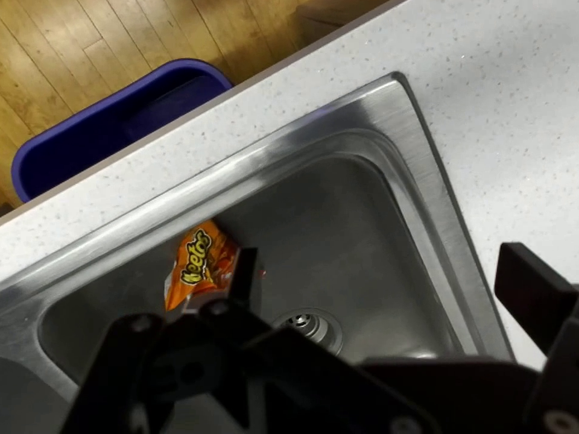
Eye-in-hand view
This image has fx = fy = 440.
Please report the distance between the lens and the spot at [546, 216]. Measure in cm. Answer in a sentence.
From where the picture was taken, the spot at [546, 216] is about 42.9 cm away.

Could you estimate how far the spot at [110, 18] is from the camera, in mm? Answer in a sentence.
From the viewpoint of this photo, the spot at [110, 18] is 1058 mm away.

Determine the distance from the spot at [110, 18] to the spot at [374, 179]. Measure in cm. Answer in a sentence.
The spot at [374, 179] lies at a distance from the spot at [110, 18] of about 94.4 cm.

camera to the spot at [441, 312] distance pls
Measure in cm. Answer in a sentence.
Measured from the camera, the spot at [441, 312] is 47.6 cm away.

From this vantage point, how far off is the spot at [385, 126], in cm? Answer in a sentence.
Looking through the camera, the spot at [385, 126] is about 36.1 cm away.

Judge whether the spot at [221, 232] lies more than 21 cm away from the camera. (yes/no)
yes

